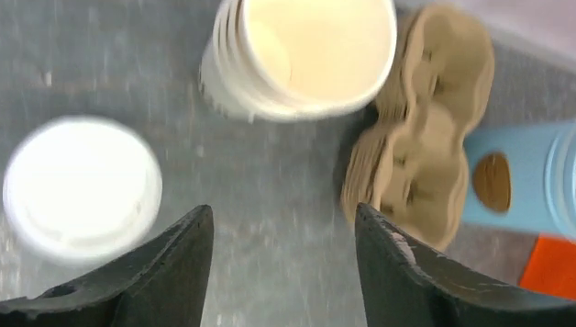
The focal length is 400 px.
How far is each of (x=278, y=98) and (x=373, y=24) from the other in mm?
71

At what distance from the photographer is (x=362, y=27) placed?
0.224 m

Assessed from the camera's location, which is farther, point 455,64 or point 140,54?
point 455,64

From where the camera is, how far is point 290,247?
36.8 centimetres

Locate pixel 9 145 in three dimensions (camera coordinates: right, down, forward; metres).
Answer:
(-0.197, -0.013, 0.278)

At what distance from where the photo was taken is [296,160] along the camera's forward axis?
1.221 ft

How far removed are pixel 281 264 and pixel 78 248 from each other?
173 millimetres

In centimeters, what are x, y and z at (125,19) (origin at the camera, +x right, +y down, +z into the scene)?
(-12.8, -11.3, 31.2)

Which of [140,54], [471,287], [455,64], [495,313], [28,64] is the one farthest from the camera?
[455,64]

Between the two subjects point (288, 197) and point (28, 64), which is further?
point (288, 197)

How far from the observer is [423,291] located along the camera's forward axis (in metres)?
0.075

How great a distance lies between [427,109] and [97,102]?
26.7 centimetres

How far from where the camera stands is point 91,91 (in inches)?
11.83

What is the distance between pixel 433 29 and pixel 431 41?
0.053 feet

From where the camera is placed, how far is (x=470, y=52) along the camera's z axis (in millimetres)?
369

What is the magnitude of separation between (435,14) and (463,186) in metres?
0.154

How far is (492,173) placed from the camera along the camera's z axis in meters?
0.361

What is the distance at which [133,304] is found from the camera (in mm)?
72

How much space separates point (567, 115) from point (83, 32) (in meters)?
0.603

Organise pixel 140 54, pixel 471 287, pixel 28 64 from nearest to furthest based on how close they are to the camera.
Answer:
pixel 471 287
pixel 28 64
pixel 140 54

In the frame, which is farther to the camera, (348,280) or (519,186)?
(348,280)

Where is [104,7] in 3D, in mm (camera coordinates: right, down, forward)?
(-142, -120, 305)

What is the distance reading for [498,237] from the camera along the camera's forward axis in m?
0.487
